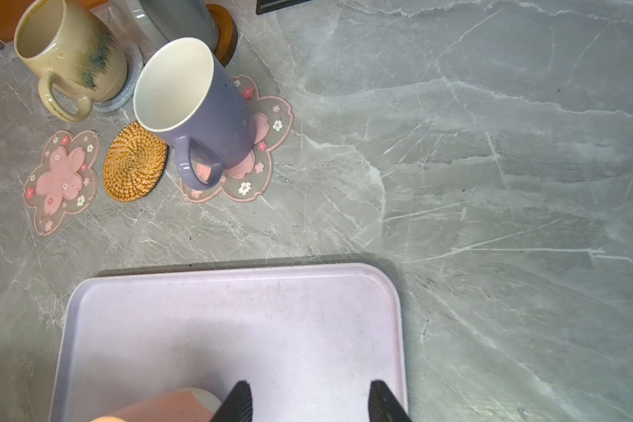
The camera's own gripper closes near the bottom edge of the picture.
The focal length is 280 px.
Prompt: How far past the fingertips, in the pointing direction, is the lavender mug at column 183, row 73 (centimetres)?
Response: about 25 cm

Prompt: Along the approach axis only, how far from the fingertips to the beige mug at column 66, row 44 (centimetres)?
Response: about 31 cm

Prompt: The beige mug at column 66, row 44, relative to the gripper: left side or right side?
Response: left

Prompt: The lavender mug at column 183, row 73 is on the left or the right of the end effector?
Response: left

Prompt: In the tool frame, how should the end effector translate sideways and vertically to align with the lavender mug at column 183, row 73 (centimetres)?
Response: left: 13 cm, up: 10 cm

